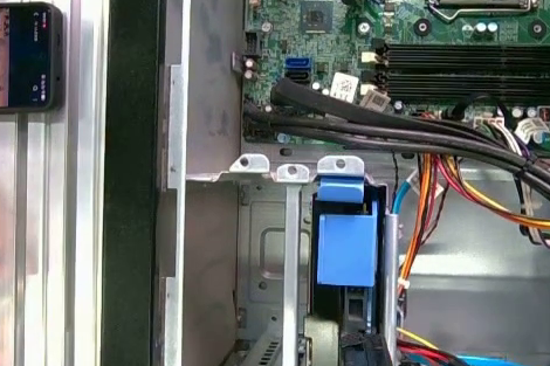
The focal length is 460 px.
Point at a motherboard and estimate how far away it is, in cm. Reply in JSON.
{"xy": [459, 0], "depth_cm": 30.4}
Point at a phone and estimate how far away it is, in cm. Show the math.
Pixel: (12, 41)
Endpoints: (12, 4), (12, 111)
Span in pixels = 111 − 4 = 107 px
Real span ≈ 7.8 cm
Depth = focal length × real span ÷ span in pixels = 460 × 7.8 ÷ 107 = 33.5 cm
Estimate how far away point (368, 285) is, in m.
0.17
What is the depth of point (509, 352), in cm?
32.0
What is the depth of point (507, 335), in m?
0.32
